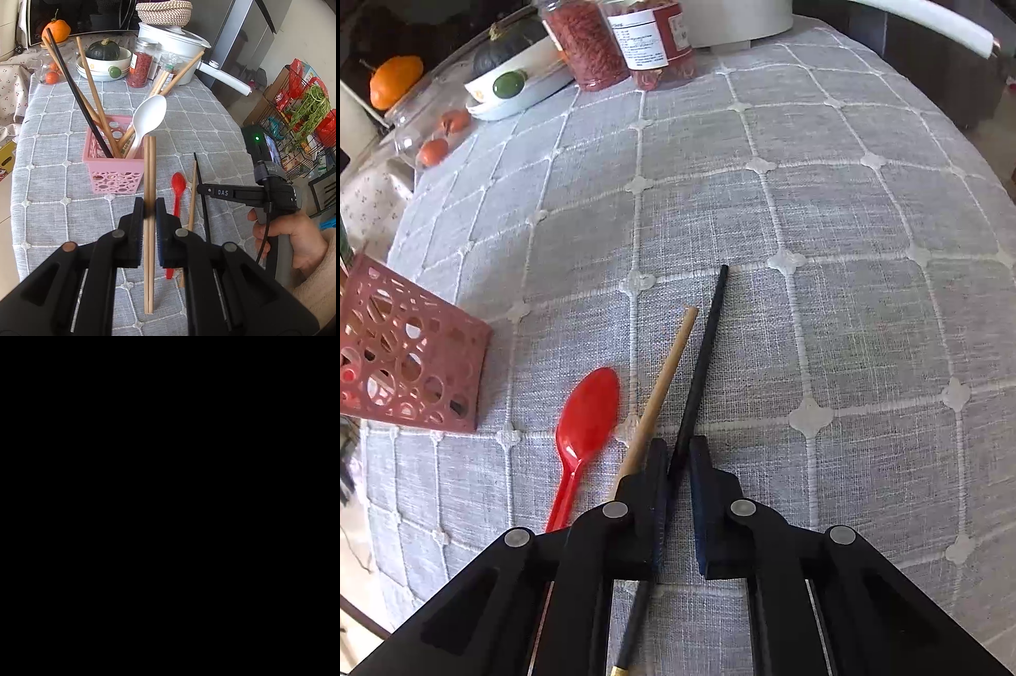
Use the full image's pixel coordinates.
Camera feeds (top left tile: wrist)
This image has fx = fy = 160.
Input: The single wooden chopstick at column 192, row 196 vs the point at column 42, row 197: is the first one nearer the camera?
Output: no
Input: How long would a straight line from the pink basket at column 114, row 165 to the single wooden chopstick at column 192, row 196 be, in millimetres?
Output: roughly 161 millimetres
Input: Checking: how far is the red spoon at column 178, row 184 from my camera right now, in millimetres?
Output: roughly 279 millimetres
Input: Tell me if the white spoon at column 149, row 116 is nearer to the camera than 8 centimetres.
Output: no
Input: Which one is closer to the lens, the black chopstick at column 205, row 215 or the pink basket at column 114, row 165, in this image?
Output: the pink basket
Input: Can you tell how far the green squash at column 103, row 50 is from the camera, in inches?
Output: roughly 12.5 inches
